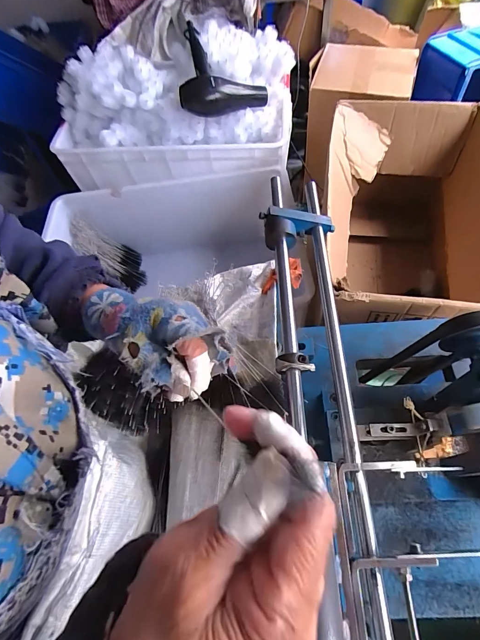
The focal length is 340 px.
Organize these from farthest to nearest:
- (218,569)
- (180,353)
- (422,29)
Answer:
(422,29), (180,353), (218,569)

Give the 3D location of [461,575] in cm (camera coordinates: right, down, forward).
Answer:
(22.4, 25.7, 32.0)

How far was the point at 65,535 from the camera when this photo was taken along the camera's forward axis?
9.17 inches

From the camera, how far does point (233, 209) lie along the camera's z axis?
964 millimetres

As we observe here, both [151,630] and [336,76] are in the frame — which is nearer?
[151,630]

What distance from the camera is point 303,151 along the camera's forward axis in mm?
1526

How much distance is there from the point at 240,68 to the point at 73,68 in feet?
1.41

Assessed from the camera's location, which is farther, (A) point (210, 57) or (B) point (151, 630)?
(A) point (210, 57)

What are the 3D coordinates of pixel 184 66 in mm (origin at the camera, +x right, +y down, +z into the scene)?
(-144, -674, 912)

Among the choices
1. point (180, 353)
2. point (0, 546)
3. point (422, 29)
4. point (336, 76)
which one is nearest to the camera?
point (0, 546)

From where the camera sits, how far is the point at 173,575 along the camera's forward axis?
0.384 ft

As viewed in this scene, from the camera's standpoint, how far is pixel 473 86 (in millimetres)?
958

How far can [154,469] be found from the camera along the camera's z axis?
0.46 metres

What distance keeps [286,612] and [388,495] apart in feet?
0.97

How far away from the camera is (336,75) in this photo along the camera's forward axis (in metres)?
1.06

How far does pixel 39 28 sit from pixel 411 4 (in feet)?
6.64

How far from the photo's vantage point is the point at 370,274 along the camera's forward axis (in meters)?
0.91

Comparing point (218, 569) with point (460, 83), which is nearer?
point (218, 569)

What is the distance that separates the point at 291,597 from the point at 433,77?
1.36m

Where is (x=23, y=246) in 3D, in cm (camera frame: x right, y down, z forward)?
(-19.7, -6.7, 32.1)

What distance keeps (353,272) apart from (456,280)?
321 mm

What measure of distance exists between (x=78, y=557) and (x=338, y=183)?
0.78m

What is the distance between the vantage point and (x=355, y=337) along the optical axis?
0.46m
